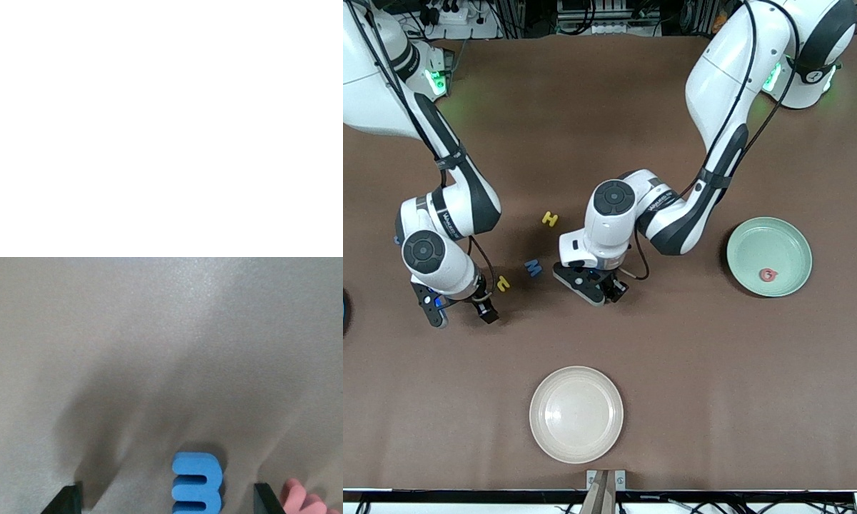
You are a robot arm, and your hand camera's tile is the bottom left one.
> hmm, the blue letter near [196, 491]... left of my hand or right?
I'd say right.
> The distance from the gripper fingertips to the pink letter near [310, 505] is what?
7.4 cm.
